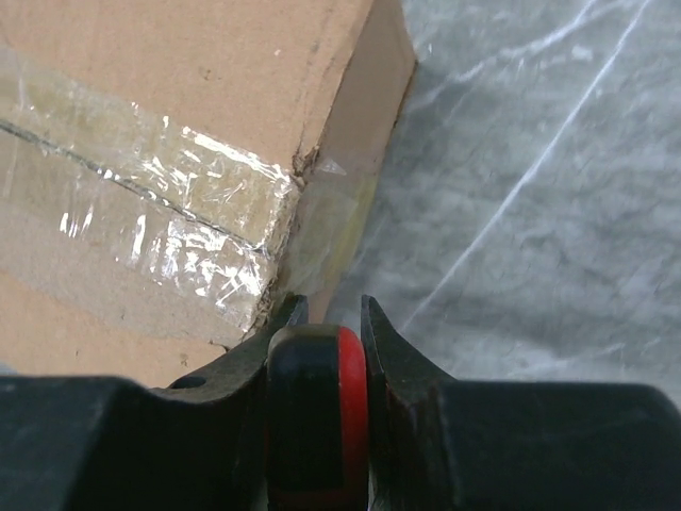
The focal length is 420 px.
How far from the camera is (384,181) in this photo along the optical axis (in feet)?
0.686

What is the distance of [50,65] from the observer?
0.122 metres

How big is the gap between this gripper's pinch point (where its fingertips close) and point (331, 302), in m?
0.077

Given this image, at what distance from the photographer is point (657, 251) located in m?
0.186

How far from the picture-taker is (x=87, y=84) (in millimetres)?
120

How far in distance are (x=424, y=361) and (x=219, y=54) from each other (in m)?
0.096

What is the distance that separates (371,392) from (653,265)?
17.1cm

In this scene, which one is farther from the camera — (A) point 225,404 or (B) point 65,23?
(B) point 65,23

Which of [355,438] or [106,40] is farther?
[106,40]

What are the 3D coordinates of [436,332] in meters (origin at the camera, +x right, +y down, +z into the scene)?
(0.045, 0.041, 0.215)

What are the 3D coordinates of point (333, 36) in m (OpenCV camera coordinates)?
(-0.004, -0.057, 0.110)

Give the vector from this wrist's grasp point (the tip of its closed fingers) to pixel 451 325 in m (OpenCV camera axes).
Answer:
(0.058, 0.018, 0.064)

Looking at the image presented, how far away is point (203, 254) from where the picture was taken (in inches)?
4.63

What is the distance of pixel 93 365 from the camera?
5.36 inches

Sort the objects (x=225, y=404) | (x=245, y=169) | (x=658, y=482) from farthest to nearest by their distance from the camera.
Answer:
1. (x=245, y=169)
2. (x=225, y=404)
3. (x=658, y=482)

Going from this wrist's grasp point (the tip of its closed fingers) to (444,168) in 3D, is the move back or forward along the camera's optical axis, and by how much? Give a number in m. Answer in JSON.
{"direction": "forward", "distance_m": 0.053}

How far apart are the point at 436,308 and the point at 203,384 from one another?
0.156 meters

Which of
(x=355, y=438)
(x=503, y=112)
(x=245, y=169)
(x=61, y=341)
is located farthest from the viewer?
(x=503, y=112)

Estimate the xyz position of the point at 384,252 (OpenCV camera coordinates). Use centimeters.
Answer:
(1.9, 0.0, 21.5)

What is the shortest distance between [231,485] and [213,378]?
0.019 m

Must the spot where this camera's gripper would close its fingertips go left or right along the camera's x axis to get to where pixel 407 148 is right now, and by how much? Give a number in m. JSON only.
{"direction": "right", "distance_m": 0.034}

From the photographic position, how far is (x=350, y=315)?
0.224 metres

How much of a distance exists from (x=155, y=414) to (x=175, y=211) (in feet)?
0.282

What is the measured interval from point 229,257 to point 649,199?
182mm

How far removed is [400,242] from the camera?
21.2 cm

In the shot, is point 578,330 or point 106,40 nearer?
point 106,40

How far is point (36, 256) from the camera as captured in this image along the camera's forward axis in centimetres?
13.1
